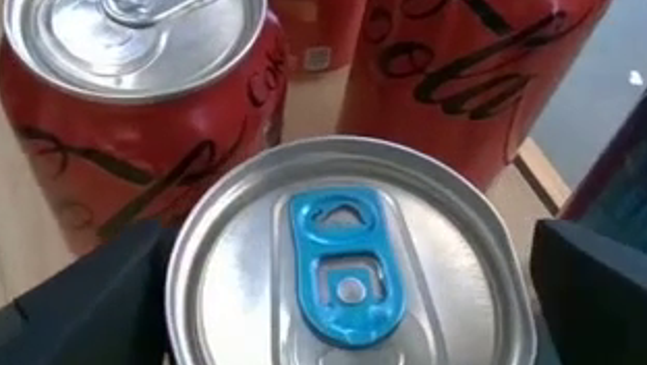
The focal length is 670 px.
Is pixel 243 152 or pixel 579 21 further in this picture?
pixel 579 21

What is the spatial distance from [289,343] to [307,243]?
0.049ft

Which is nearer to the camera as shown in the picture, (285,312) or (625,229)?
(285,312)

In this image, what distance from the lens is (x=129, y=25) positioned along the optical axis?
131mm

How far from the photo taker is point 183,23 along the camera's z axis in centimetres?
13.3

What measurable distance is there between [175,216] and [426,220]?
6.4cm

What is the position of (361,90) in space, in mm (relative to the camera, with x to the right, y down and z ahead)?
(13, -31, 222)

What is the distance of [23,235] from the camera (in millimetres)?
241

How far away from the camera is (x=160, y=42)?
130mm

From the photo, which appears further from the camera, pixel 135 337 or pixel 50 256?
pixel 50 256

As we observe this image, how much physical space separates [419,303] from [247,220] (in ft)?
0.094

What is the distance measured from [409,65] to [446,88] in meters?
0.012

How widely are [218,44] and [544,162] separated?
0.200m

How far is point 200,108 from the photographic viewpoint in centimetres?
12.9

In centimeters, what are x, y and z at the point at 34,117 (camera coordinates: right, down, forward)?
(-5.7, -1.3, 13.0)

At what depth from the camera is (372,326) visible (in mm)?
96

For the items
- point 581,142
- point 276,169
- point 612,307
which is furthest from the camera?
point 581,142

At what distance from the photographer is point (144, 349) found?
0.289ft

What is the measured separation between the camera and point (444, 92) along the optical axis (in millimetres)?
191

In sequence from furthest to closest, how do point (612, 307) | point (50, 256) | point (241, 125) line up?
point (50, 256) > point (241, 125) > point (612, 307)

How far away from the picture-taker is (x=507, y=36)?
0.169m

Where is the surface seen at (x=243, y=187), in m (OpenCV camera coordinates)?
(-0.013, 0.001, 0.106)

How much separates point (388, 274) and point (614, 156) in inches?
2.69
